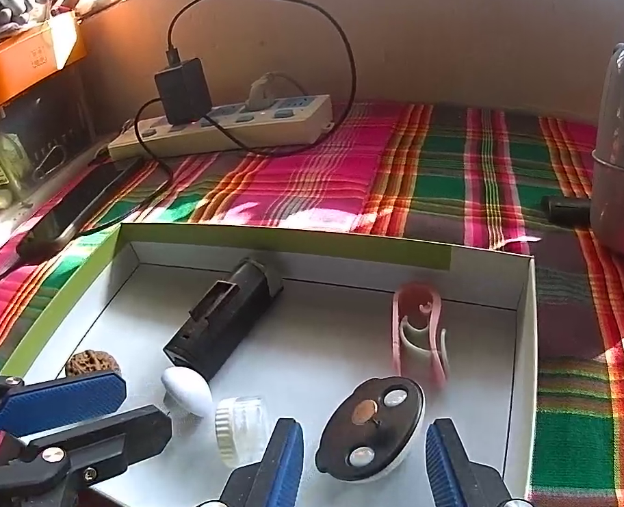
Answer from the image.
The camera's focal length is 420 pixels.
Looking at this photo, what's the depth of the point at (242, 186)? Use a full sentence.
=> The camera is separated from the point at (242, 186) by 33.6 centimetres.
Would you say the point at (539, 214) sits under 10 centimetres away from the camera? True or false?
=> False.
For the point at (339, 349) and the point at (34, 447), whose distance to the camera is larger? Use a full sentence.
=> Checking the point at (339, 349) against the point at (34, 447), the farther from the camera turns out to be the point at (339, 349).
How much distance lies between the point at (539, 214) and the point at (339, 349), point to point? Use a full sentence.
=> In the real scene, the point at (539, 214) and the point at (339, 349) are separated by 17.0 centimetres, point to point.
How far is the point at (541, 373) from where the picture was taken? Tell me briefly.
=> The point at (541, 373) sits 16.0 centimetres from the camera.
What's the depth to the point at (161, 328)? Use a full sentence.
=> The point at (161, 328) has a depth from the camera of 22.2 centimetres.
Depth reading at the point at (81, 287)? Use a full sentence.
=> By my estimate, the point at (81, 287) is 22.7 centimetres from the camera.
